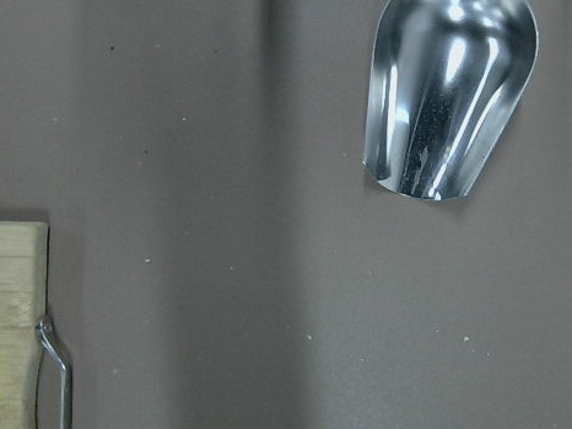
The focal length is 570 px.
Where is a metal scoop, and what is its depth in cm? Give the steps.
Location: (456, 35)
Edge pixels: (385, 9), (537, 35)
Apparent size = sqrt((537 - 385)^2 + (35 - 9)^2) = 154 px
True size: about 9.2 cm
Depth = focal length * true size / apparent size = 570 * 9.2 / 154 = 34.1 cm
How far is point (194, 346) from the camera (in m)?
0.375
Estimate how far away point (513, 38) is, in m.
0.345
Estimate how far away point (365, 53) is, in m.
0.382
